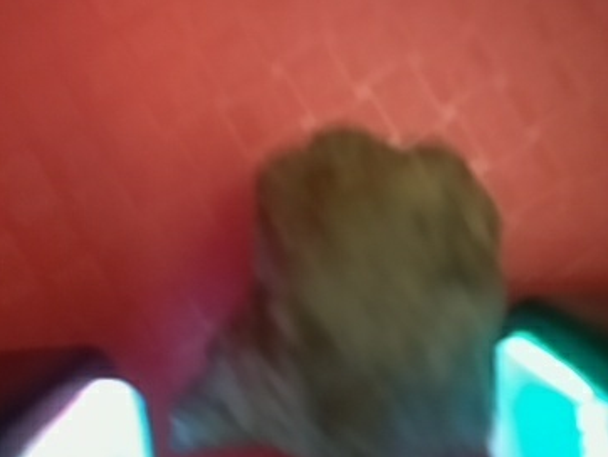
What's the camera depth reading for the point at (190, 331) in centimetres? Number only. 7.3
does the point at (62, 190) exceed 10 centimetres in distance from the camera no
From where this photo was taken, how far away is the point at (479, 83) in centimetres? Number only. 7.1
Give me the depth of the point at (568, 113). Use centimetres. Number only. 7.1
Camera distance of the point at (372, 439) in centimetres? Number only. 6.6
